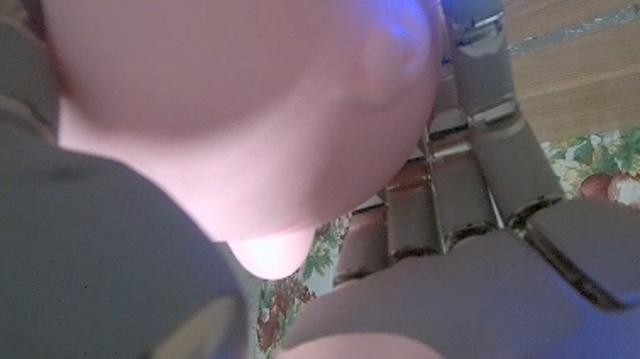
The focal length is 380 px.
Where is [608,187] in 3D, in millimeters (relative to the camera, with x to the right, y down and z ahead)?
(366, 10, 421)

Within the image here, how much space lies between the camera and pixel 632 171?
1.325 feet

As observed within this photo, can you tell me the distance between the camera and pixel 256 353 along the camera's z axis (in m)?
0.931

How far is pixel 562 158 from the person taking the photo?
1.541 feet

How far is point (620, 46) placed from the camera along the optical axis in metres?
0.259

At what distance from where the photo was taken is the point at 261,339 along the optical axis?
0.926 meters

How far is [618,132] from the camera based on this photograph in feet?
1.384

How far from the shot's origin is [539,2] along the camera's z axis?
0.748 feet

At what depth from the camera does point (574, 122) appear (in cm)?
41.5

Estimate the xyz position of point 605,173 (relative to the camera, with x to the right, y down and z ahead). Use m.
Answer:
(0.367, -0.006, 0.427)

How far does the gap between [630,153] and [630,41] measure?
8.91 inches
